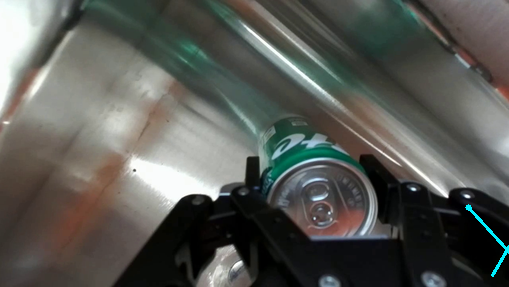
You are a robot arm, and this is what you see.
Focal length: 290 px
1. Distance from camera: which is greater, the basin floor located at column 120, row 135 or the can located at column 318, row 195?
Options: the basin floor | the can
the basin floor
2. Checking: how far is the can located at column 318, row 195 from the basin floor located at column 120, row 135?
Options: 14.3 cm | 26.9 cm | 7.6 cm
14.3 cm
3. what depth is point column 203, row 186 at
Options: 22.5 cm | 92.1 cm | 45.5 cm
22.5 cm
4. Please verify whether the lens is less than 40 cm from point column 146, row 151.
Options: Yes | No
Yes
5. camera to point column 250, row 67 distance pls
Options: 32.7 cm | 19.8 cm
19.8 cm
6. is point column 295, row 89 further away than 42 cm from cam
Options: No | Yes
No
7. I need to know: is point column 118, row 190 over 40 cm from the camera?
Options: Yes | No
No
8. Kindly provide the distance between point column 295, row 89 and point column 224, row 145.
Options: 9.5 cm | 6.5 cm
6.5 cm
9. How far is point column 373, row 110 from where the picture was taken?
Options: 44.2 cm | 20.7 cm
20.7 cm
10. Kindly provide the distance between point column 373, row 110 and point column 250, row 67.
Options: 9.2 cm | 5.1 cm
9.2 cm
